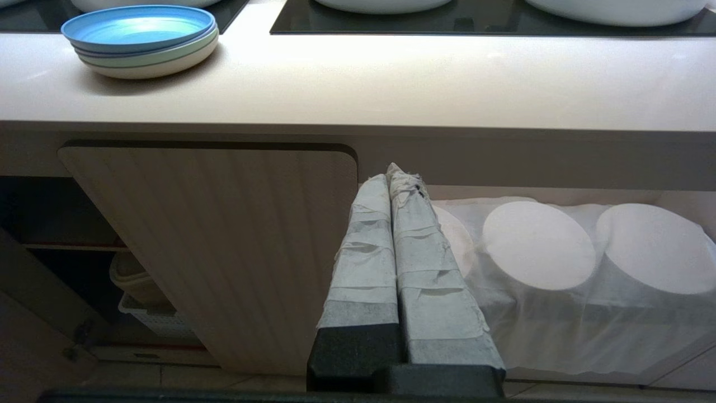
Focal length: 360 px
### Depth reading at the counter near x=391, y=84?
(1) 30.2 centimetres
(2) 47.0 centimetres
(2)

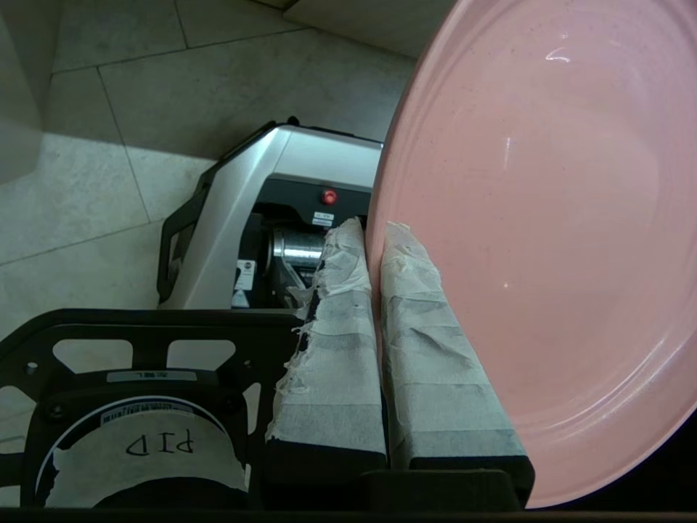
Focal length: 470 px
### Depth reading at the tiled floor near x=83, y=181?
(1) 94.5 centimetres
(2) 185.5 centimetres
(1)

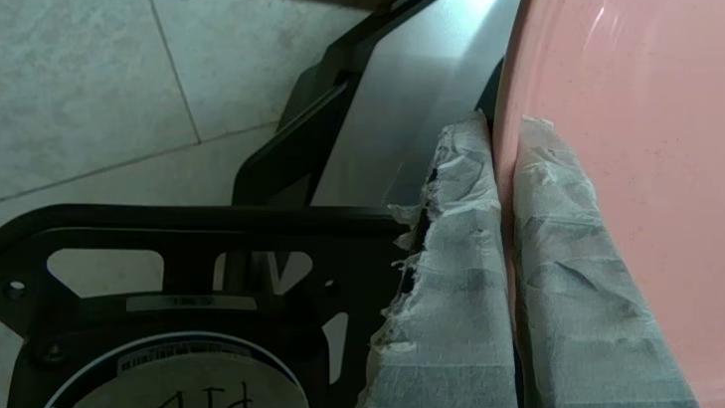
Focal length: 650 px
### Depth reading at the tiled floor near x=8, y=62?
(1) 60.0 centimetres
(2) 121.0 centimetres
(1)

